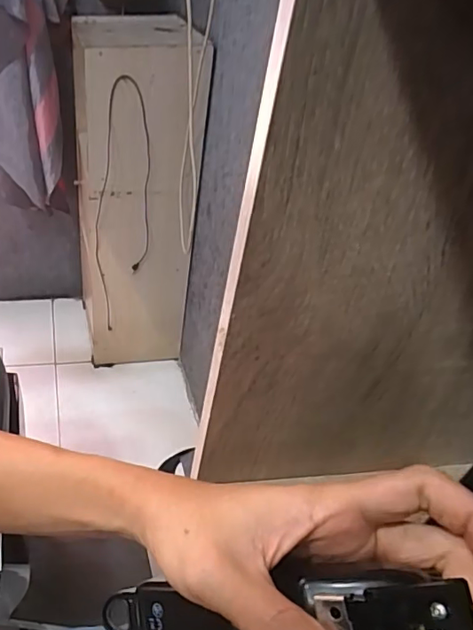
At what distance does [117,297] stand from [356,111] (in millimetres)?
1430

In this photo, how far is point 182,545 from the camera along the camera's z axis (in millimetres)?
226

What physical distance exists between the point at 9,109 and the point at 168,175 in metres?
0.47

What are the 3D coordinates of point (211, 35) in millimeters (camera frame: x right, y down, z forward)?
(-88, -597, 1306)

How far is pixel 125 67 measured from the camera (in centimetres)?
125.5

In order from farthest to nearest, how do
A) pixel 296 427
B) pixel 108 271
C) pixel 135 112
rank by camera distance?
pixel 108 271 > pixel 135 112 > pixel 296 427

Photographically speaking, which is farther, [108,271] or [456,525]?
[108,271]

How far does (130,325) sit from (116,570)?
2.787 feet

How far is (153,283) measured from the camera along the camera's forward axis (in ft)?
5.15

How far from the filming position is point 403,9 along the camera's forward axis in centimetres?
20.2

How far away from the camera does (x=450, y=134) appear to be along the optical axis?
0.763 ft

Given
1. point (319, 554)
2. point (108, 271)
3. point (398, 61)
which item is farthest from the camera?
point (108, 271)

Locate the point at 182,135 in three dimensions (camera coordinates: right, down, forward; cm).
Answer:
(-16.5, -42.7, 141.1)

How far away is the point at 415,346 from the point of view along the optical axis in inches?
11.88

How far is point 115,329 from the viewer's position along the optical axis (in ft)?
5.42

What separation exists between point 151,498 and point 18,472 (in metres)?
0.09

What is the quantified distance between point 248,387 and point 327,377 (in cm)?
4.3

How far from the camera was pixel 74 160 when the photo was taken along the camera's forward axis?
1.71 metres

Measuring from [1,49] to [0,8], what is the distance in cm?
8.1

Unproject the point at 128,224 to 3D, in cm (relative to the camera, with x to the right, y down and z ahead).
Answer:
(-32.1, -23.1, 147.6)

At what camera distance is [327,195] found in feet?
0.76

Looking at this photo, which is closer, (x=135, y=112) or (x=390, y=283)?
(x=390, y=283)

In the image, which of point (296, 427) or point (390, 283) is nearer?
point (390, 283)
